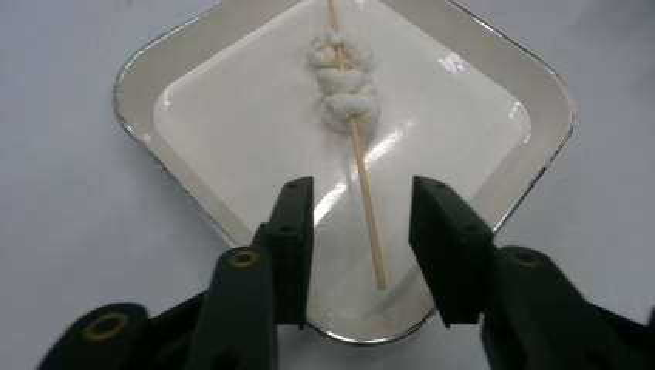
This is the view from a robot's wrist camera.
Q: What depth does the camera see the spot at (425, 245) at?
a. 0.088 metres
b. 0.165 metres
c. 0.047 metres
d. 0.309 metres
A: a
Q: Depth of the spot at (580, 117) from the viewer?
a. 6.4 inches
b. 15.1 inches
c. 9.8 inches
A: a
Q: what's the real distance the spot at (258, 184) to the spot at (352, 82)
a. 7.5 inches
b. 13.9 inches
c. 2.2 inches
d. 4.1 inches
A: c
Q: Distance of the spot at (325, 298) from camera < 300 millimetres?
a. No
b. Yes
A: b
